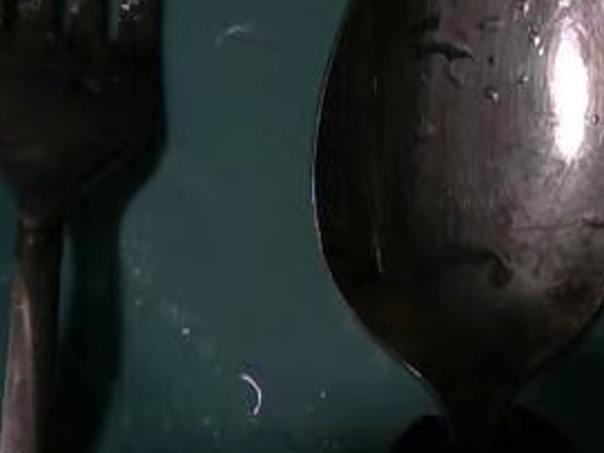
How far apart, point to point, are the spoon near (473, 119) and pixel (88, 362)? Measure in centimeters. Leave out the unit.
Answer:
6
I'd like the distance from the camera to the fork near (36, 255). Measure in centimeters. Leave out the unit.
Answer:
11
Work out how far the spoon near (473, 119) is from the camera's viewpoint. Measure in centimeters. Leave out the unit.
Answer:
11
How far is pixel (101, 101) from me, looking through this camera? Measure in centimeters. Leave out the unit.
Answer:
12
What's the camera depth reading for pixel (495, 170)? Measure in centimeters. Leave out the unit.
Answer:
11
